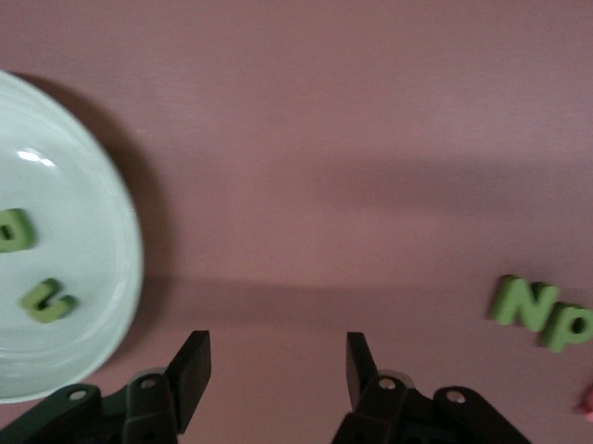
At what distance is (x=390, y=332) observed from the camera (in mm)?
234

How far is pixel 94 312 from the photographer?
22.8cm

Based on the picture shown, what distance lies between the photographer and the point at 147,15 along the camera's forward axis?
0.643ft

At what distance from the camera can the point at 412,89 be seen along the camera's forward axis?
0.665 feet

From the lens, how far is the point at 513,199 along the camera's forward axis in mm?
215

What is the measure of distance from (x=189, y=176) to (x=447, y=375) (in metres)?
0.21

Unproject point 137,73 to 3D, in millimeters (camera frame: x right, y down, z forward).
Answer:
(-92, -87, 202)

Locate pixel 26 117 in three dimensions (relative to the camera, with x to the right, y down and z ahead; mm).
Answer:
(-154, -61, 201)

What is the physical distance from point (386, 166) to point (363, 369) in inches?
4.93

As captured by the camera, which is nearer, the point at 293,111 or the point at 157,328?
the point at 293,111

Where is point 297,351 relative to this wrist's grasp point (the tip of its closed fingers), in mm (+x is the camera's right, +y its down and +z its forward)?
(9, 21, 74)

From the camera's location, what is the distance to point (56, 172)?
8.28 inches

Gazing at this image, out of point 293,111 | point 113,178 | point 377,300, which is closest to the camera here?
point 113,178

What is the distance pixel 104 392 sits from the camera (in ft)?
0.81

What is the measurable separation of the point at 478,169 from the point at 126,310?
0.22 m

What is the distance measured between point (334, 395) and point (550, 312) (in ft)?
0.50

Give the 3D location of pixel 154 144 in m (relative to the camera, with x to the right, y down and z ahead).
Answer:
(-0.085, -0.048, 0.210)

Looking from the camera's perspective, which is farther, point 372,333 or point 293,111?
point 372,333

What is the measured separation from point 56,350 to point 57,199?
0.328ft

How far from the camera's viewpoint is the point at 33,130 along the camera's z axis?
8.03 inches

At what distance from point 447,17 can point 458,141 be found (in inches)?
2.67

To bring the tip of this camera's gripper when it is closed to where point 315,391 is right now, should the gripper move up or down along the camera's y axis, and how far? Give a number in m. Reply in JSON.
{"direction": "down", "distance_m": 0.051}

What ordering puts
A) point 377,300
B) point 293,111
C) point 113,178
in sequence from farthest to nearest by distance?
point 377,300, point 293,111, point 113,178

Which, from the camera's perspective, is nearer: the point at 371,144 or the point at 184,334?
the point at 371,144

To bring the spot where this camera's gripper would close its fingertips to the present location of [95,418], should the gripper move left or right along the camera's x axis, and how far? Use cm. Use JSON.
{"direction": "left", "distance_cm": 4.9}

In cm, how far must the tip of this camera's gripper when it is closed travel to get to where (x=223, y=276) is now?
7.9

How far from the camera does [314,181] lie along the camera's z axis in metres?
0.21
